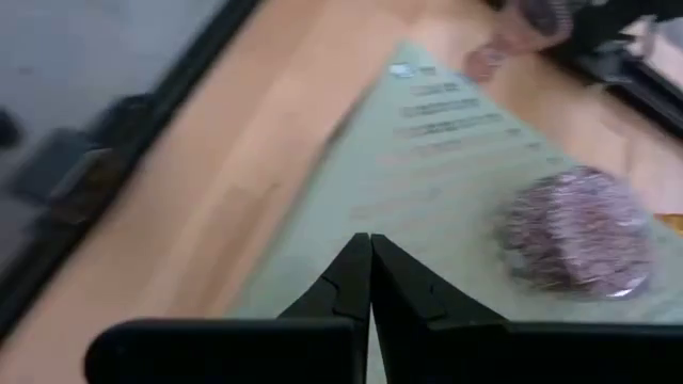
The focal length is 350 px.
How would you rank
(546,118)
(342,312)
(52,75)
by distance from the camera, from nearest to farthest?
1. (342,312)
2. (52,75)
3. (546,118)

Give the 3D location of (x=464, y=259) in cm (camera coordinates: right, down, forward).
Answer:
(6.0, 3.2, 16.6)

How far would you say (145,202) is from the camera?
0.252 m

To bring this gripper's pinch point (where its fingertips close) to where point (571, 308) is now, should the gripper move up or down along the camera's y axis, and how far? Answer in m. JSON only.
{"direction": "down", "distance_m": 0.042}

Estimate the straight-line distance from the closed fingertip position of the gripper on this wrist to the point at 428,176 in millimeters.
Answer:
77

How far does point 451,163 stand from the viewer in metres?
0.180

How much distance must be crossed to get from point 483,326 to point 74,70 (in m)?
0.326

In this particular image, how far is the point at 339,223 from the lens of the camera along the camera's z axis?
149mm

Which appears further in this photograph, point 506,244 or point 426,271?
point 506,244

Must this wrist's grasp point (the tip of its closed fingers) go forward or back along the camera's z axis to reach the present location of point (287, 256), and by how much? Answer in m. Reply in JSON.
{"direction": "forward", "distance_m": 0.030}

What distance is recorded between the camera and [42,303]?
8.56 inches

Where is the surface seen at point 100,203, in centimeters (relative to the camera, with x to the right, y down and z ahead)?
(-16.2, 0.7, 23.3)

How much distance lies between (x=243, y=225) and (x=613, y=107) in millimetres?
519

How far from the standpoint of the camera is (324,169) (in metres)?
0.157

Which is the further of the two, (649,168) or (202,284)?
(649,168)

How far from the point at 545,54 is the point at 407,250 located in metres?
0.439

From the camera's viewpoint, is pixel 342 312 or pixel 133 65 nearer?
pixel 342 312

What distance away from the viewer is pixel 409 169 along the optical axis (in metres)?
0.171

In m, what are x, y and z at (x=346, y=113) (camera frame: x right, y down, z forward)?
(0.006, -0.075, 0.329)

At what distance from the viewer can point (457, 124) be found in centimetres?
18.9

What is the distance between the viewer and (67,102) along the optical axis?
25.1 centimetres

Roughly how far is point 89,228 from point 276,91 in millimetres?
181

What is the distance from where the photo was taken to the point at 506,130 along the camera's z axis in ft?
0.653

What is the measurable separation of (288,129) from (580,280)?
0.236 meters

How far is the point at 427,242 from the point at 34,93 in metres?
0.289

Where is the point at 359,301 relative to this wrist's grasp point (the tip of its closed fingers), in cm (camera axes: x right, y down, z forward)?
(-0.7, 0.2, -4.5)

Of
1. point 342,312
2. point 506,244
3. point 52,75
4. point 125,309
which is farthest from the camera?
point 52,75
